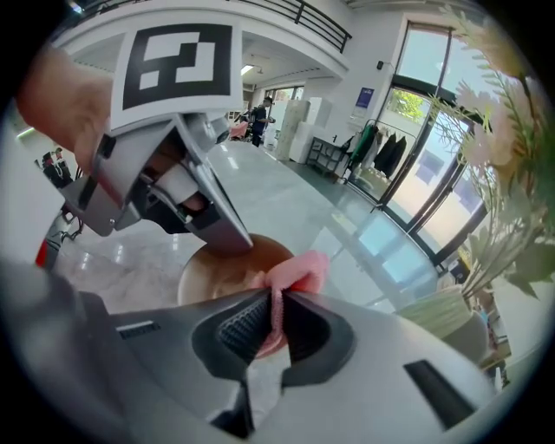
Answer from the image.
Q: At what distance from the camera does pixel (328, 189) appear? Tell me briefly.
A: About 2.44 m.
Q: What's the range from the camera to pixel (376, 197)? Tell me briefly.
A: Maybe 2.41 m.
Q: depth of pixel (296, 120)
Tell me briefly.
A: The depth is 2.92 m.
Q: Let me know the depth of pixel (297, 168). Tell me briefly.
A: Roughly 2.97 m.
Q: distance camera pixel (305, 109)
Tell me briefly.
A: Roughly 2.69 m.
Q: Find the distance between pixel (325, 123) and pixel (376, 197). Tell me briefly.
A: Straight line: 2.14 m.
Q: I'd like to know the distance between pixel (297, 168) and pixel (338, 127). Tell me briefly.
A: Approximately 1.36 m.
